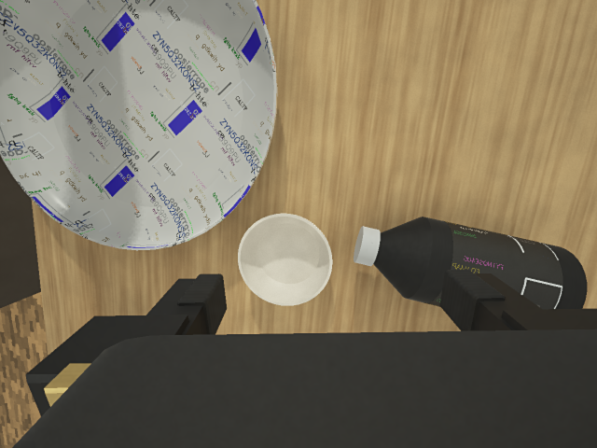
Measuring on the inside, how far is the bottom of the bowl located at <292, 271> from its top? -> 0.8 inches
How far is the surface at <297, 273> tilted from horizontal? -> 0 deg
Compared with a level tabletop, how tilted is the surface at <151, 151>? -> 0 deg
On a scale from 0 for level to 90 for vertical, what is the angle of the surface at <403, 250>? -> 40 deg
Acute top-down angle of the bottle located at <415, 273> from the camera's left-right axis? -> 12 deg
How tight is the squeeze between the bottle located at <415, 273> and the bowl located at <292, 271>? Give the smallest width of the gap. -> 0.7 inches
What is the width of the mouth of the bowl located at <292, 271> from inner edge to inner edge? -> 3.1 inches
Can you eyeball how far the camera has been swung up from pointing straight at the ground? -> 13 deg
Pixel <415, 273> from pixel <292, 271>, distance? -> 4.4 inches
